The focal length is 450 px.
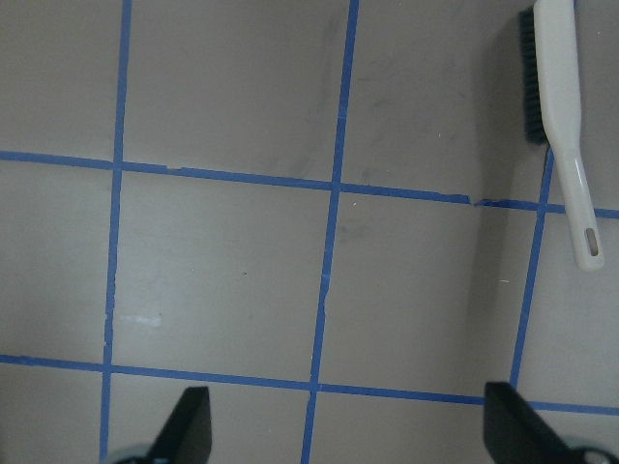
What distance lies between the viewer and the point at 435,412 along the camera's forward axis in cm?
54.4

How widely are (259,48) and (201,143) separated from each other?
0.12 metres

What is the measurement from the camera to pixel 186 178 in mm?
502

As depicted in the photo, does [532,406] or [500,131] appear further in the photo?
[532,406]

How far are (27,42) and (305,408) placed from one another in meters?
0.52

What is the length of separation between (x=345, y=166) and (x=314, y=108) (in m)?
0.07

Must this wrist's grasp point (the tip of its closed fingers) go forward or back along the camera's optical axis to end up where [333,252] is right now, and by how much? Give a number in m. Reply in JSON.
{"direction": "forward", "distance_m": 0.357}

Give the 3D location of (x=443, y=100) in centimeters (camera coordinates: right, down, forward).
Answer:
(14.3, -14.4, 49.8)

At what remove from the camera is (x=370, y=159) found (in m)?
0.51

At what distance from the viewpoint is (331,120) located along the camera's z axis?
49.8 cm

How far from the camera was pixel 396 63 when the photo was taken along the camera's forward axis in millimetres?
492

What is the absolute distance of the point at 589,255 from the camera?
43.0 centimetres

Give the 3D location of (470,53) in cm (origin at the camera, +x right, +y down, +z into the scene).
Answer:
(17.1, -19.4, 49.3)

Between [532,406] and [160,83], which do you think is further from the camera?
[532,406]

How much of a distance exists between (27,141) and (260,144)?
0.26 m

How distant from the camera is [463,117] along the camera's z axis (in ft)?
1.64

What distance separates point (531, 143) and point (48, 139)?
54.0 cm

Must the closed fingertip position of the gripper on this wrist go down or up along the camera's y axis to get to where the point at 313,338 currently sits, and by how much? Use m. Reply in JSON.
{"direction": "down", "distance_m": 0.070}

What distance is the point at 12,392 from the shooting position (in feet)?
1.73

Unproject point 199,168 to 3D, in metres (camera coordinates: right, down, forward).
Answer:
(-0.130, -0.068, 0.501)

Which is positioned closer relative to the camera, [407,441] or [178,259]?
[178,259]

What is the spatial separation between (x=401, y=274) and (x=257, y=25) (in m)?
0.32

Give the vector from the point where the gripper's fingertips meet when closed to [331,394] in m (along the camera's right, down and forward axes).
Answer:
(0.008, 0.140, 0.378)

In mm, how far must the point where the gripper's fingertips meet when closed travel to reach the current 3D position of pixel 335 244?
359

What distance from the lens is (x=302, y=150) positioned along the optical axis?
19.74 inches
